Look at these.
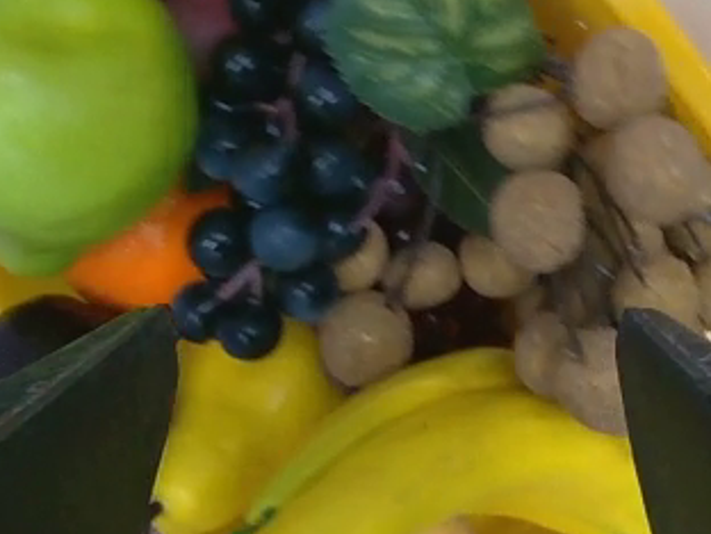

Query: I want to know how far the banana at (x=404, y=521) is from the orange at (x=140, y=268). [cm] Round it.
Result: 11 centimetres.
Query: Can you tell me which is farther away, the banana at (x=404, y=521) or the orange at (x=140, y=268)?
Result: The orange.
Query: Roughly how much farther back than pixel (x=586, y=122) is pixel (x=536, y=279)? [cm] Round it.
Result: 6 centimetres.
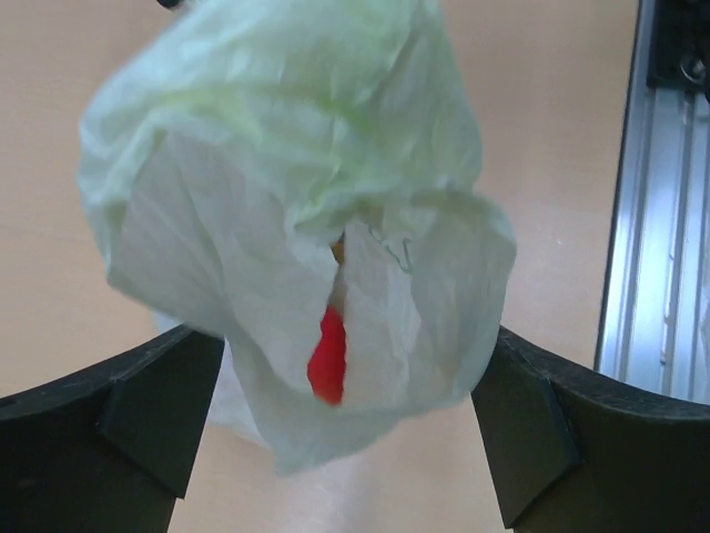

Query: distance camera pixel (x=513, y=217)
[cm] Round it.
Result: 34 centimetres.
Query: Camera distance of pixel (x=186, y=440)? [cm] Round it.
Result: 12 centimetres.
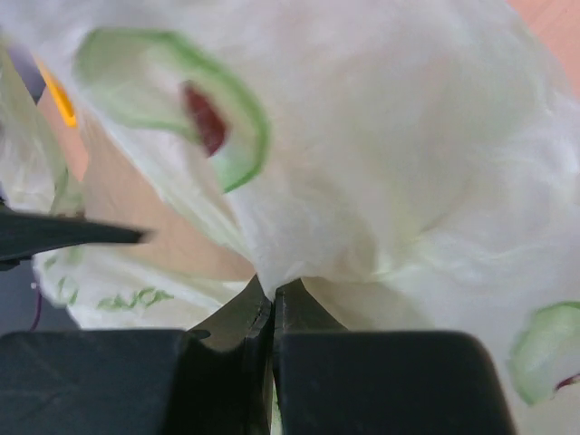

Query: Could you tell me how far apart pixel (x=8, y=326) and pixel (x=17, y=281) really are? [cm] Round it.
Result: 8 centimetres.
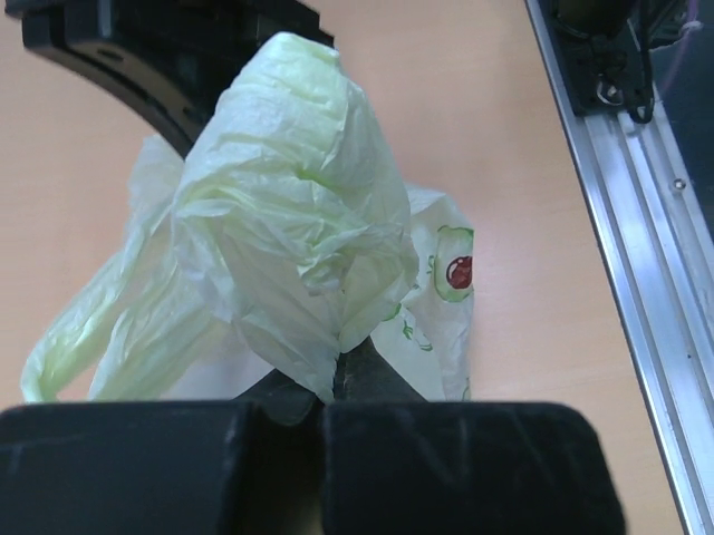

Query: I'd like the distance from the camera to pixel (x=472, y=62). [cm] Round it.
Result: 42 centimetres.
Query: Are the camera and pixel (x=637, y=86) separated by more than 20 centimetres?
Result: Yes.
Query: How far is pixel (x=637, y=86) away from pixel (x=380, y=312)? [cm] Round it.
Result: 42 centimetres.
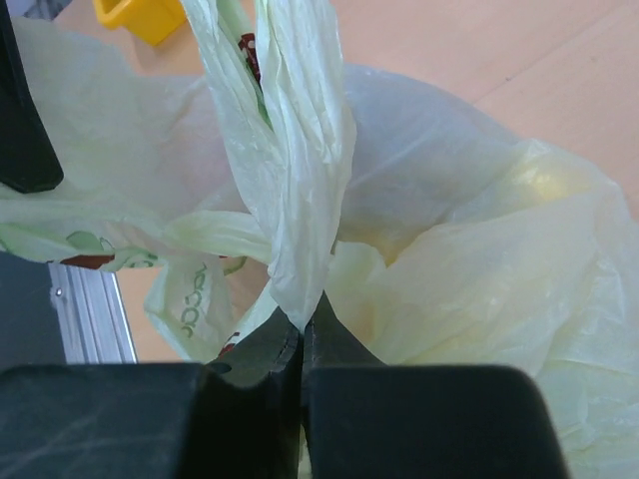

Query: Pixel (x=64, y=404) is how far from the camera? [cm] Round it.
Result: 3 centimetres.
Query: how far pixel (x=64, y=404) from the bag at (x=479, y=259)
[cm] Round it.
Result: 24 centimetres.
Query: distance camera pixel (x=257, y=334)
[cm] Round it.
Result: 10 centimetres.
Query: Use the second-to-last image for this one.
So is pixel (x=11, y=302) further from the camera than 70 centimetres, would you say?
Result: No.
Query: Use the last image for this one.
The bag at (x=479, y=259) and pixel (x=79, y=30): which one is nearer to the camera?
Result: The bag at (x=479, y=259).
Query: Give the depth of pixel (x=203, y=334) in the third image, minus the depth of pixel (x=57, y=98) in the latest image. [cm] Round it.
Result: -5 centimetres.
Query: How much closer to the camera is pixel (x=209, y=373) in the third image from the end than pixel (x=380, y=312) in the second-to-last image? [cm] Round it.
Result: 7 centimetres.
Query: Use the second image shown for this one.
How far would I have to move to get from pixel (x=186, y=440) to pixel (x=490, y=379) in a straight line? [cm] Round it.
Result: 9 centimetres.
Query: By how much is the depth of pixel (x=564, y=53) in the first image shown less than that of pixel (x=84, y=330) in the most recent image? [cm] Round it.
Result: 13 centimetres.
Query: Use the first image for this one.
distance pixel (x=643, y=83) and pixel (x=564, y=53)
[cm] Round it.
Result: 9 centimetres.
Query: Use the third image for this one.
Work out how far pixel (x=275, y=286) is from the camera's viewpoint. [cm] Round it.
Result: 11 centimetres.
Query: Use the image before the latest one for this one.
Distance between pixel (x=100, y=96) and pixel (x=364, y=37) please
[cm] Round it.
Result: 27 centimetres.
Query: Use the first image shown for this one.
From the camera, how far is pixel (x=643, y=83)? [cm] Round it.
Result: 20 centimetres.
